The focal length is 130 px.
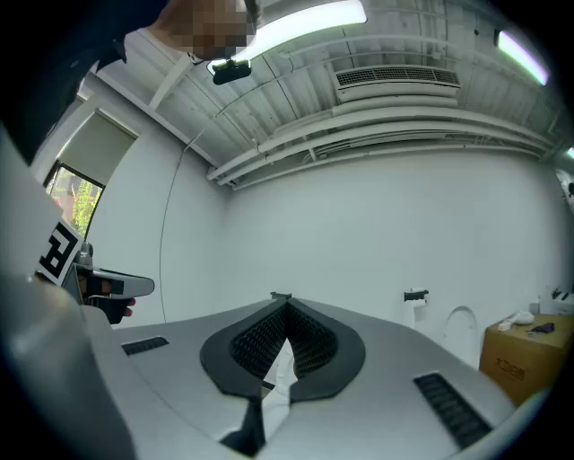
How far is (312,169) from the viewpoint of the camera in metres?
1.579

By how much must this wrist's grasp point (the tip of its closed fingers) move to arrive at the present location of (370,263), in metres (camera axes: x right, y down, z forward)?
(0.687, 0.206, 0.897)

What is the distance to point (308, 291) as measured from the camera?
45.40 inches

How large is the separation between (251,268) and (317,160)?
148.0cm

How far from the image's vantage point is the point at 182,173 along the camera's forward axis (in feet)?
4.661

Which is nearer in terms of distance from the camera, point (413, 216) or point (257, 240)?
point (413, 216)

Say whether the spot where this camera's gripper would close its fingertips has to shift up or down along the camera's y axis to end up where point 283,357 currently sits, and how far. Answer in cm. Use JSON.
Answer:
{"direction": "down", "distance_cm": 85.1}

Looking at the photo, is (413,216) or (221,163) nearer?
(413,216)

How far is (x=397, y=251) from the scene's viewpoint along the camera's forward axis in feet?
3.057

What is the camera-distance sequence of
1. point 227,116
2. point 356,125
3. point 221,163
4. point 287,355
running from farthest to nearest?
1. point 221,163
2. point 227,116
3. point 356,125
4. point 287,355

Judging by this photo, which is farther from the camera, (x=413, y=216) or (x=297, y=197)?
(x=297, y=197)

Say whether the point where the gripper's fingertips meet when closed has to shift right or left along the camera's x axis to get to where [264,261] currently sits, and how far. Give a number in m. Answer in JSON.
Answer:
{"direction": "left", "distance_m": 0.263}

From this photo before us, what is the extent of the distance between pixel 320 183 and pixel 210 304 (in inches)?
83.64

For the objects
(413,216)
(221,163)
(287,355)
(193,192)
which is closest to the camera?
(287,355)

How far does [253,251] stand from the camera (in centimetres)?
157.7

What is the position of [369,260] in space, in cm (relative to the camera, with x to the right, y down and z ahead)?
(67.7, 23.1, 101.5)

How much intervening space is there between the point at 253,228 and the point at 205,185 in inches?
39.32

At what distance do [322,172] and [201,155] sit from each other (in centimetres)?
177.2

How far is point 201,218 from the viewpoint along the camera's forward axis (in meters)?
1.670

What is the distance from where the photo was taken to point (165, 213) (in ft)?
4.032

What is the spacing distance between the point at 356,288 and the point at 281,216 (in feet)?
3.491

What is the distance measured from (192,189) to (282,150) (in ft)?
4.207

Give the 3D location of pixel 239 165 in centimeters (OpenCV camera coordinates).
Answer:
(-72.8, -97.9, 180.9)

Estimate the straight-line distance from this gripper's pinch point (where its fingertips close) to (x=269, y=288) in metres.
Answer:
1.345

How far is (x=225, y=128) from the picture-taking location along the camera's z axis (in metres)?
1.367

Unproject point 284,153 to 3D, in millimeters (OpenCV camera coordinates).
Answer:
(-42, -879, 1376)

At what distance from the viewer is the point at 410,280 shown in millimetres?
817
